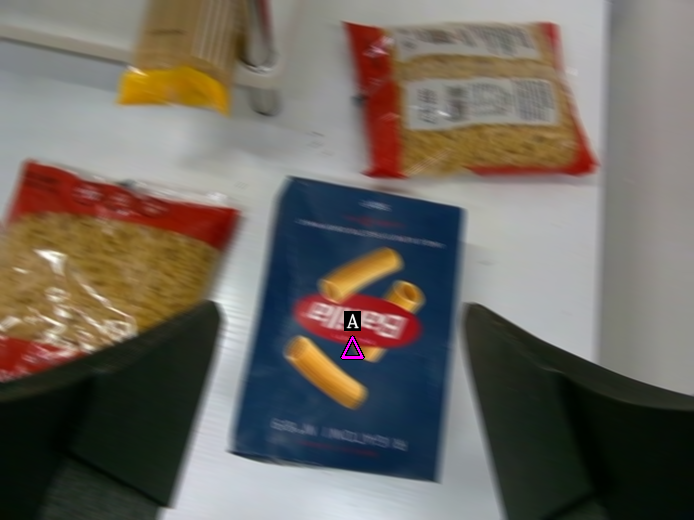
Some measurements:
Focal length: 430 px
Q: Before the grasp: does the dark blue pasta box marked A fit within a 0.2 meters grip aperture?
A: yes
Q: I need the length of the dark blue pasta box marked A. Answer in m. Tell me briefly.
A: Probably 0.195 meters.
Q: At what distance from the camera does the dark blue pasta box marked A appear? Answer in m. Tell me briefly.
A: Around 0.297 meters.
